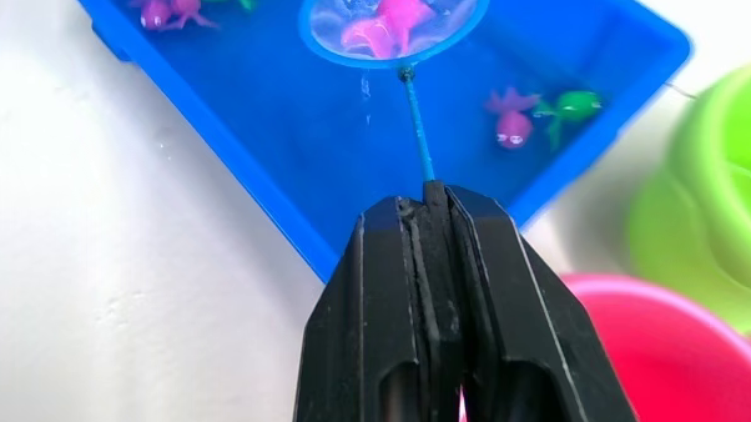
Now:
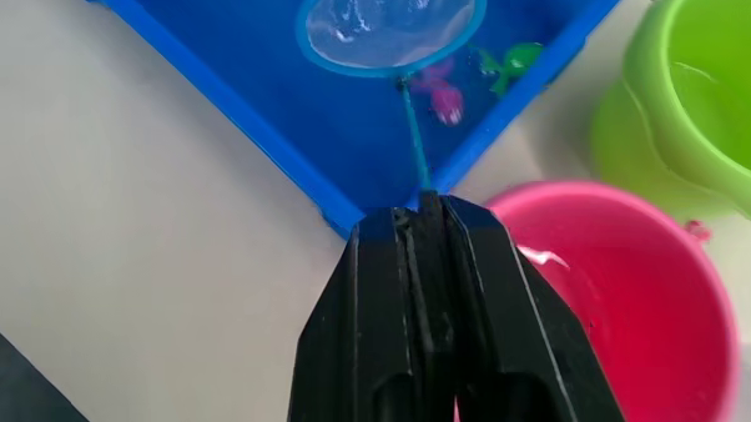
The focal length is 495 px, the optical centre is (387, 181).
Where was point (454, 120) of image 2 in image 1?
hidden
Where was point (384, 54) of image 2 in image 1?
moved
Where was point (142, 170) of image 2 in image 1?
[144, 232]
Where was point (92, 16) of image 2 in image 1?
[123, 77]
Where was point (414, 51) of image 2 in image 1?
moved
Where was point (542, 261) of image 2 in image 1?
hidden
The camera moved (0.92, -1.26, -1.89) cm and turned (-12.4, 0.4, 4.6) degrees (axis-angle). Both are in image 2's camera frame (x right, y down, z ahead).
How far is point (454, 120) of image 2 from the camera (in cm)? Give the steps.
In image 1: hidden, so can't triangulate
Depth by eye ≈ 26.4 cm
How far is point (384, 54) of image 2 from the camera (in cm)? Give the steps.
In image 1: it moved, so can't triangulate
Depth by eye ≈ 20.1 cm
